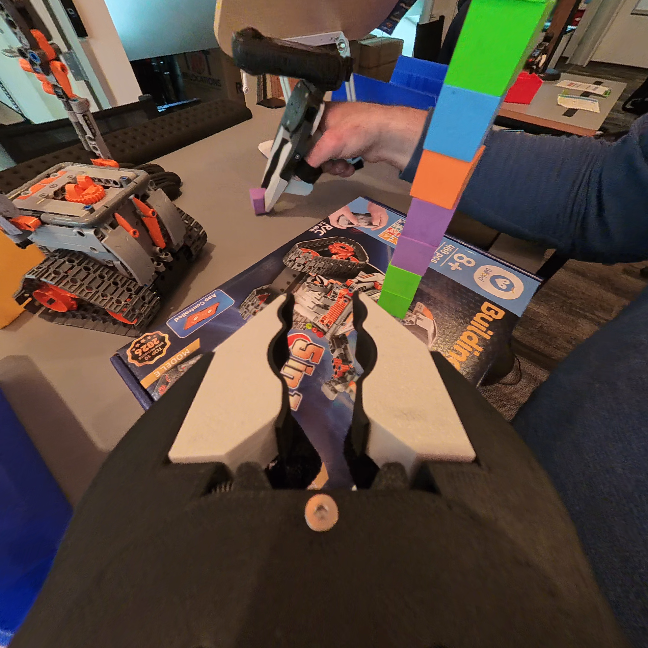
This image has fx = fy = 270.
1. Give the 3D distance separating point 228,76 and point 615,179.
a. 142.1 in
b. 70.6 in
a. 142.1 in
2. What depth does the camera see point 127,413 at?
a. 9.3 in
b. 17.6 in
a. 9.3 in
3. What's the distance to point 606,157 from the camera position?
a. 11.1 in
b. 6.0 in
a. 11.1 in
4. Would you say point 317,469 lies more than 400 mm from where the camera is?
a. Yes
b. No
b. No
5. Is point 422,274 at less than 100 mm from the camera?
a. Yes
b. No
b. No
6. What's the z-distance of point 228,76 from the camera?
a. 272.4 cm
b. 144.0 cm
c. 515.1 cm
a. 272.4 cm
